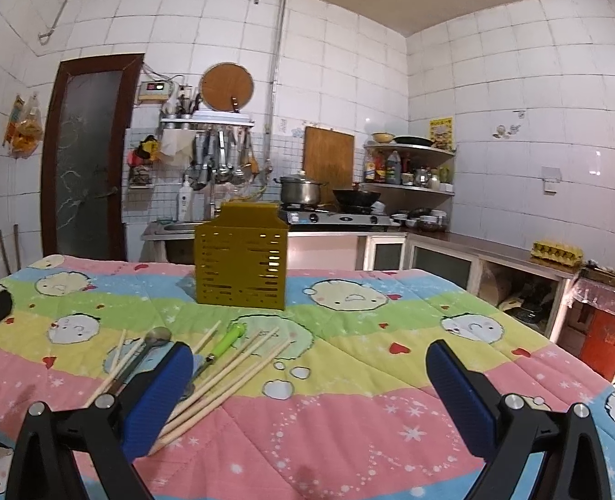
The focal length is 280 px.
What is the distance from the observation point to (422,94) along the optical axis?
2.156 meters

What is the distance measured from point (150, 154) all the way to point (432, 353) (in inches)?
63.86

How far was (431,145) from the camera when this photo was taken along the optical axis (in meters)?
1.997

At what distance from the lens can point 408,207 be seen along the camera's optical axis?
2421 mm

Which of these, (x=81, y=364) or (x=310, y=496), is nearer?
(x=310, y=496)

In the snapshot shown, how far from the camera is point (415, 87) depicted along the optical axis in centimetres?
221.7

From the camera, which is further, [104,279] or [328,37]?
[328,37]

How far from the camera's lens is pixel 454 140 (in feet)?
6.362

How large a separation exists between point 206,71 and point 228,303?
1722 millimetres

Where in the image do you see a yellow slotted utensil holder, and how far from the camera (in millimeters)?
(241, 260), 435 millimeters

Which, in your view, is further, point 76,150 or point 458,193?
point 458,193

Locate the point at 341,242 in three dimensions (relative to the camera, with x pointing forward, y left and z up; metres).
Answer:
(1.602, -0.191, 0.042)

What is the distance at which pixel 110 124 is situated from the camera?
1324 mm

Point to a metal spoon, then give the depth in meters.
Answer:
(156, 338), 0.303 meters

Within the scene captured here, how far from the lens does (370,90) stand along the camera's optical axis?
6.912 ft

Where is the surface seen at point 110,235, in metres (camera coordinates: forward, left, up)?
(1.465, 1.242, 0.100)

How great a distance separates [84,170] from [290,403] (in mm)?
1874

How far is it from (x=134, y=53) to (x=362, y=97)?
5.871 feet

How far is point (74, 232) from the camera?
1352mm
